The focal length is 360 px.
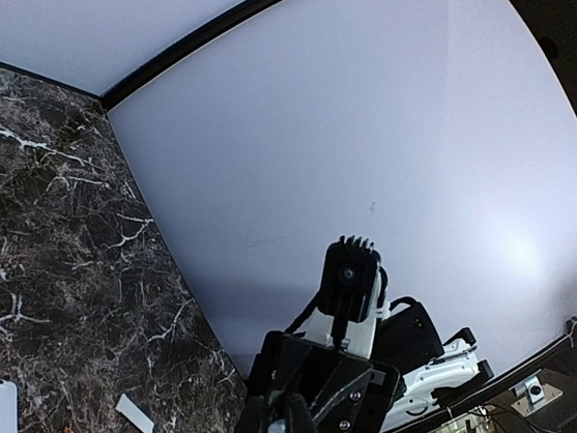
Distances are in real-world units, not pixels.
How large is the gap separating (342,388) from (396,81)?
0.65 metres

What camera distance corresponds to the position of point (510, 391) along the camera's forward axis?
0.67 meters

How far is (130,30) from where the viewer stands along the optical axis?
566 mm

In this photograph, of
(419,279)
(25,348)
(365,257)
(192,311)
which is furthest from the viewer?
(419,279)

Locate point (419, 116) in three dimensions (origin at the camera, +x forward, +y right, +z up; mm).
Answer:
(673, 267, 203)

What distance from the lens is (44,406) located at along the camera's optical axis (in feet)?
0.83

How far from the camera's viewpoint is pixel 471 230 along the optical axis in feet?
2.21

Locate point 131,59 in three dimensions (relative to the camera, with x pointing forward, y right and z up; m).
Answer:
(0.657, -0.331, 0.337)

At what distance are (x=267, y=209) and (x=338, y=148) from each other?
0.618ft

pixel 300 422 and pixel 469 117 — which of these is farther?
pixel 469 117

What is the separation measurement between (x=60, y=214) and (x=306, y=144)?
473 millimetres

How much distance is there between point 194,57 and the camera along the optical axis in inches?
28.57

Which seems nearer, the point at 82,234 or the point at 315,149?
the point at 82,234

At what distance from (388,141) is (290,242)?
28.6 centimetres

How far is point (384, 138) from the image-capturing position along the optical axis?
686 millimetres

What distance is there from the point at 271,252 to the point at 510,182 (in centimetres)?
53.0

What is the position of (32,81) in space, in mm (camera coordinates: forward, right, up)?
(458, -425, 230)

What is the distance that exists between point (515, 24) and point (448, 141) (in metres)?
0.35

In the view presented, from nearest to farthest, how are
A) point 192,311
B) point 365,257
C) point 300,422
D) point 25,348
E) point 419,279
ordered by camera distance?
point 300,422 < point 365,257 < point 25,348 < point 192,311 < point 419,279

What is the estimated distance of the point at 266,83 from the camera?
709 millimetres

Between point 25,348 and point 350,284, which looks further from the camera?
point 25,348

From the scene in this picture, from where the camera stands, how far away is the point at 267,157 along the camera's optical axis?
71.8 centimetres

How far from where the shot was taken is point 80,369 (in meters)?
0.33
